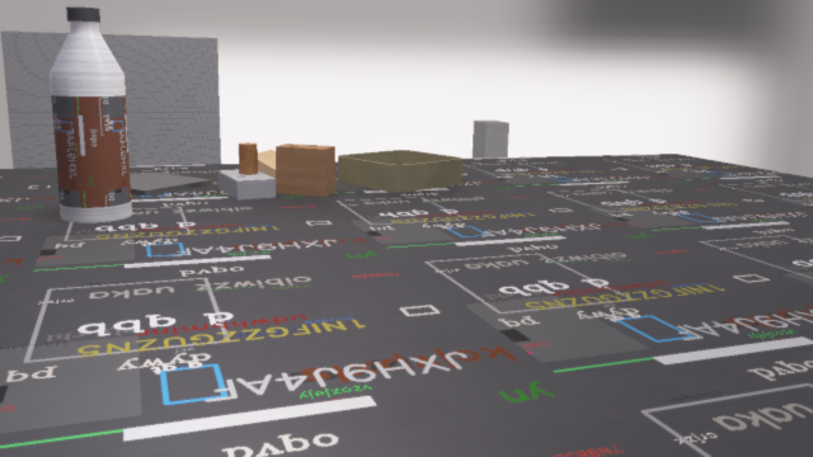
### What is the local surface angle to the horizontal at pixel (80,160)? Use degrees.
90

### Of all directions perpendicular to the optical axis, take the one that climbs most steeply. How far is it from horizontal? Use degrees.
77

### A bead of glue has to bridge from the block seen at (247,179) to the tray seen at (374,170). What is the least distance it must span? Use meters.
0.120

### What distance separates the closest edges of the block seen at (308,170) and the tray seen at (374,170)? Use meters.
0.057

